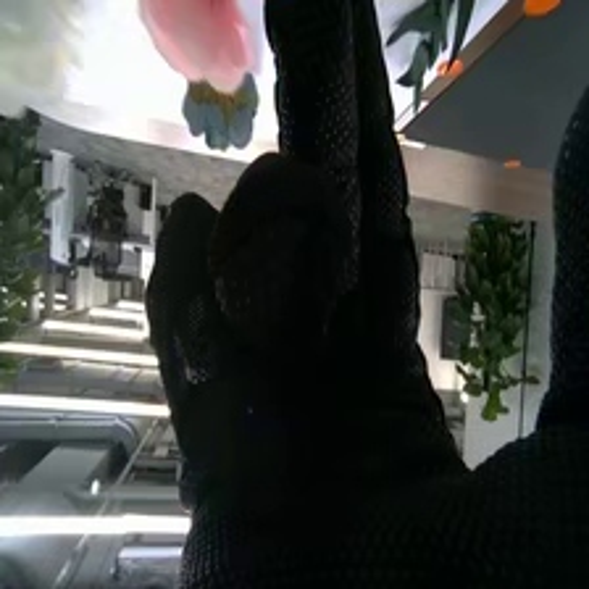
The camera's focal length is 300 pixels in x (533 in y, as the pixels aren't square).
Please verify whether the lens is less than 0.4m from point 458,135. Yep.
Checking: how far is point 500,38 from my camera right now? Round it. I'd estimate 14cm.
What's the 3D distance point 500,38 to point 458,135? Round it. Approximately 7cm.
